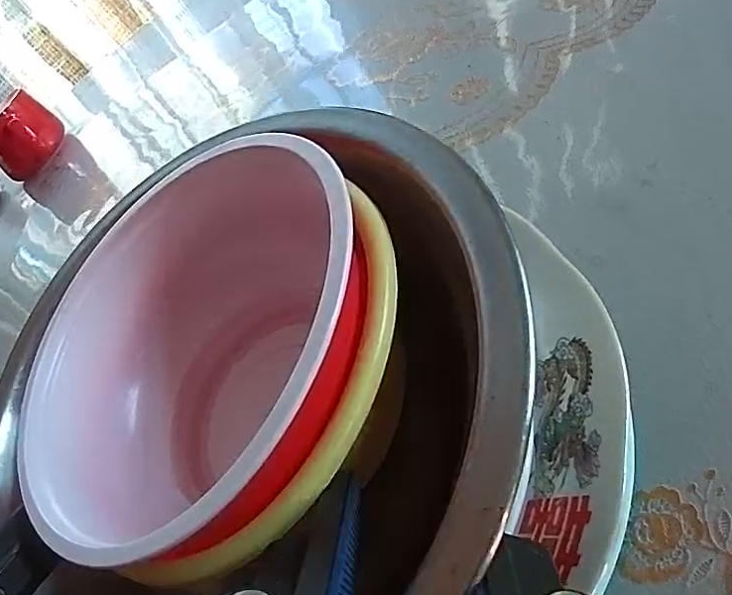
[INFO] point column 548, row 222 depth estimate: 226 mm.
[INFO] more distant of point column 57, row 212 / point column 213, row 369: Point column 57, row 212.
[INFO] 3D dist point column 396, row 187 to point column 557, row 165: 139 mm.
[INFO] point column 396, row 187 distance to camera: 132 mm.
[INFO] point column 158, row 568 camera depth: 103 mm.
